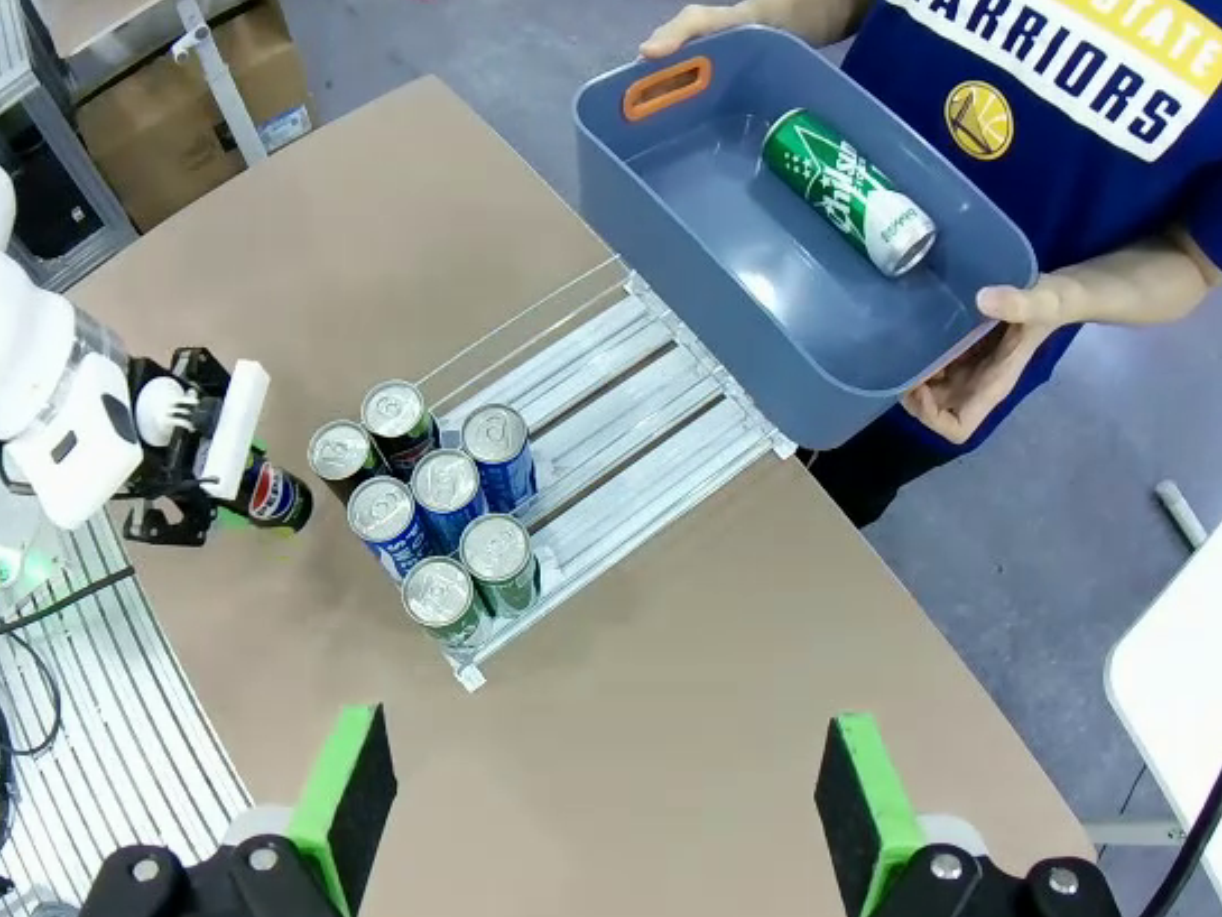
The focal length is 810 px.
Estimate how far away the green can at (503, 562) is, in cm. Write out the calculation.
True span ≈ 4.5 cm
Edge pixels: (475, 579), (530, 548)
Apparent span = √((530 − 475)² + (579 − 548)²) = 63 px
Distance from the camera = focal length × true span / apparent span = 810 × 4.5 / 63 = 57.9 cm
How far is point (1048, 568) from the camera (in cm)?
165.4
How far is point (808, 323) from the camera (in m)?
0.579
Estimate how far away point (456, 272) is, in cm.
83.1
